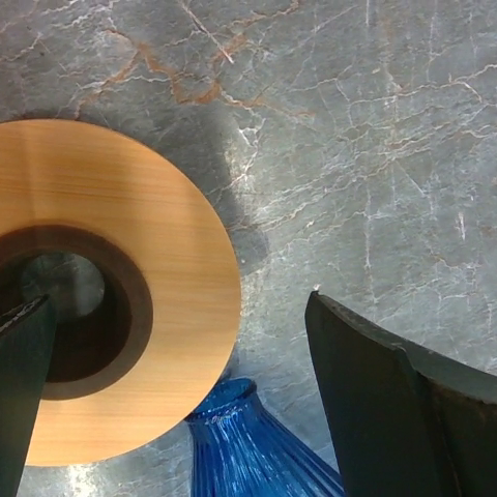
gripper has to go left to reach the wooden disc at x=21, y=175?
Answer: Yes
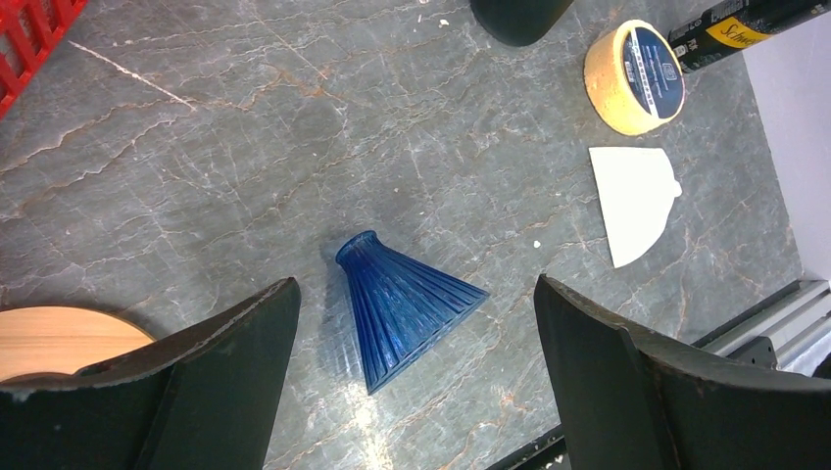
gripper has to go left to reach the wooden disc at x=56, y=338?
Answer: Yes
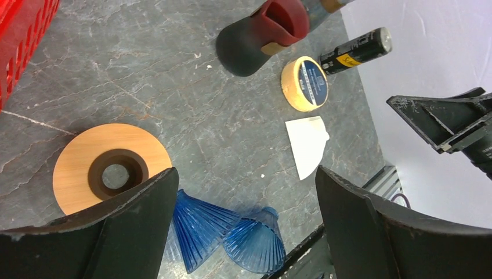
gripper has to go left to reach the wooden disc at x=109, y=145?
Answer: Yes
